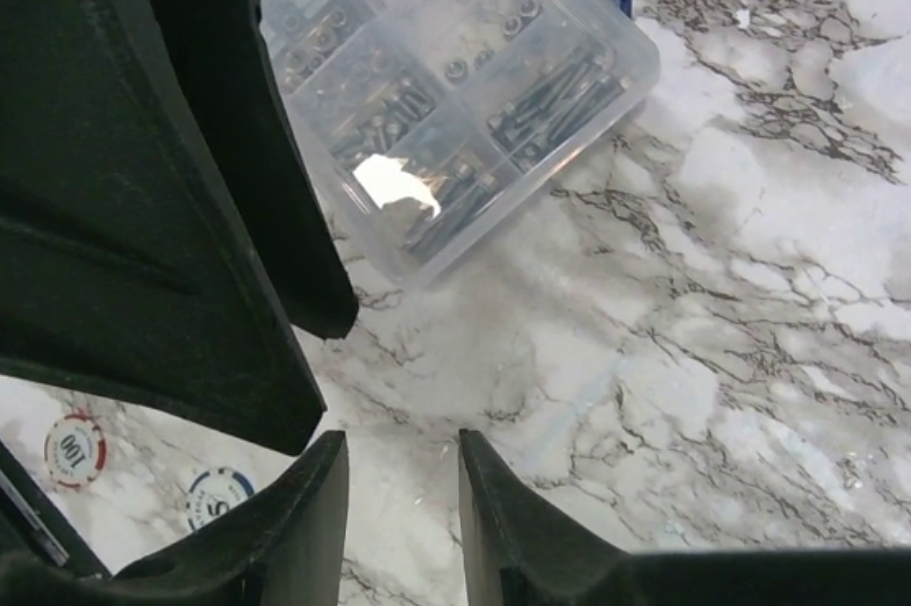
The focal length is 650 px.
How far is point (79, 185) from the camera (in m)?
0.097
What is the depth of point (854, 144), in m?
0.254
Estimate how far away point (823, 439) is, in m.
0.251
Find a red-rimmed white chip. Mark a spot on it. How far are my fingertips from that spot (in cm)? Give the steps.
Where the fingertips would meet: at (402, 445), depth ≈ 14.9 cm
Red-rimmed white chip: at (76, 447), depth ≈ 35.0 cm
Forward = object depth - fingertip depth = 35.0 - 14.9 = 20.1 cm
Right of the fingertips ≈ -18.7 cm
Down from the fingertips ≈ 2.8 cm
Straight-line distance = √(forward² + right² + down²) = √(20.1² + (-18.7)² + 2.8²) = 27.6 cm
